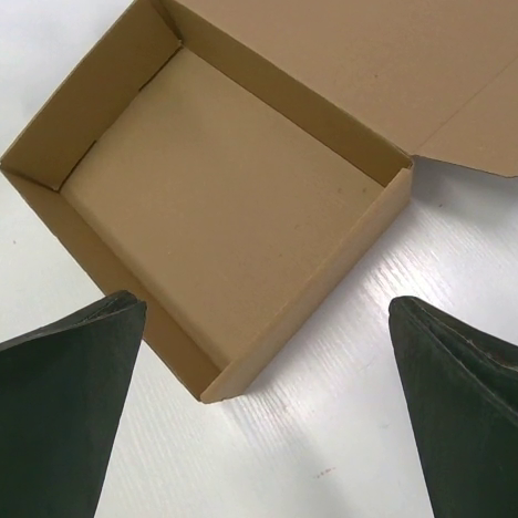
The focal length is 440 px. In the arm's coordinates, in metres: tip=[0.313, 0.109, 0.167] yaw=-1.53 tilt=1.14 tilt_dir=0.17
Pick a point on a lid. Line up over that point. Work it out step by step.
Lid: pixel (472, 78)
Spot straight below the gripper: (333, 333)
Error right in the image ≈ 0.098 m
Error up in the image ≈ 0.150 m
Image right, in the arm's axes = (cos(yaw), sin(yaw)) = (cos(-1.53), sin(-1.53)) = (0.041, -0.999)
Image up, in the arm's axes = (-sin(yaw), cos(yaw)) = (0.999, 0.041)
Move = error right * image right + error up * image up = 0.098 * (0.041, -0.999) + 0.150 * (0.999, 0.041) = (0.154, -0.092) m
Goal = tip + move = (0.313, 0.109) + (0.154, -0.092) = (0.467, 0.017) m
Length of the move = sqrt(0.154^2 + (-0.092)^2) = 0.179 m
Already lined up (within 0.02 m)? 0.179 >= 0.02, so no
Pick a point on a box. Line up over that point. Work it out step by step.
Box: pixel (216, 163)
Spot straight below the gripper: (333, 333)
Error right in the image ≈ -0.091 m
Error up in the image ≈ 0.138 m
Image right, in the arm's axes = (cos(yaw), sin(yaw)) = (cos(-1.53), sin(-1.53)) = (0.041, -0.999)
Image up, in the arm's axes = (-sin(yaw), cos(yaw)) = (0.999, 0.041)
Move = error right * image right + error up * image up = -0.091 * (0.041, -0.999) + 0.138 * (0.999, 0.041) = (0.134, 0.097) m
Goal = tip + move = (0.313, 0.109) + (0.134, 0.097) = (0.447, 0.206) m
Length of the move = sqrt(0.134^2 + 0.097^2) = 0.165 m
Already lined up (within 0.02 m)? 0.165 >= 0.02, so no
